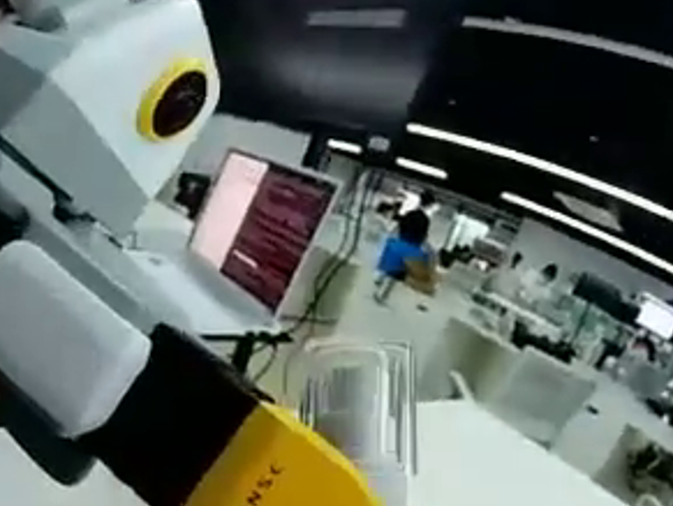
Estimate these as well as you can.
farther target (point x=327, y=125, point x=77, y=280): Point x=327, y=125
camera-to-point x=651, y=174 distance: 405.3 centimeters
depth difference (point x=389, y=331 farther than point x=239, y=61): 214.1 centimeters
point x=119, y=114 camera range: 11.8 centimeters
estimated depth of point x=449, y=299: 324.1 centimeters
